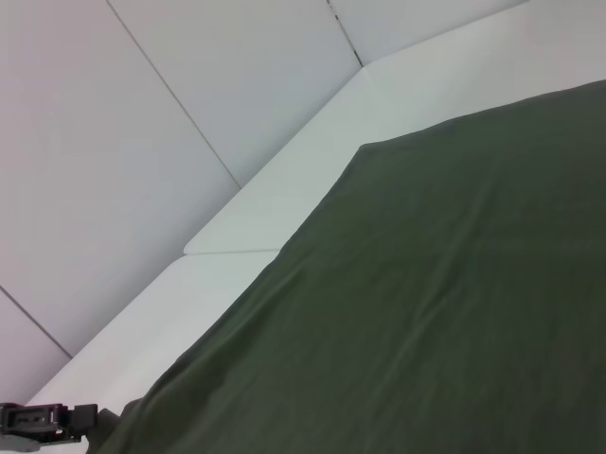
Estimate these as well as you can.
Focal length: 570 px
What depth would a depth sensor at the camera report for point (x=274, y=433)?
Roughly 43 cm from the viewpoint.
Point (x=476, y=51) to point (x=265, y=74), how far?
About 37 cm, straight-line.
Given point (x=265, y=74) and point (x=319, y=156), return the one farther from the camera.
The more distant is point (x=265, y=74).
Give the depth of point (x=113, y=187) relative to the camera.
Estimated at 88 cm.
